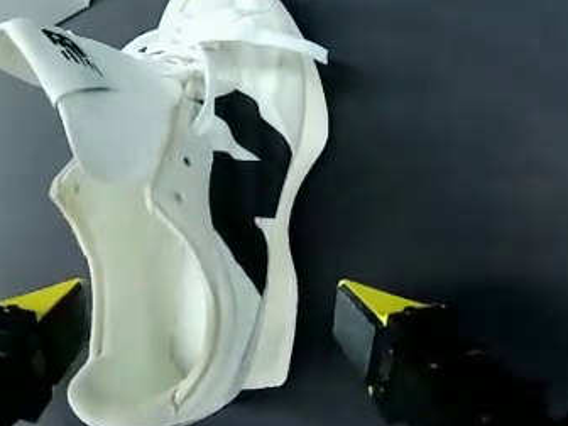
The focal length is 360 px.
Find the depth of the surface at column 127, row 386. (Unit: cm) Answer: 14.1 cm
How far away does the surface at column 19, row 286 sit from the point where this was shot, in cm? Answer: 32.7 cm
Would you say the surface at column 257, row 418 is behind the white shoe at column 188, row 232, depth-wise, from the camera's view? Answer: Yep
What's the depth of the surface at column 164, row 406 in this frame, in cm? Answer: 13.5 cm
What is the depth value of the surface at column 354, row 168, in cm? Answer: 20.7 cm
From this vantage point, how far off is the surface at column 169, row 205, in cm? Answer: 12.3 cm
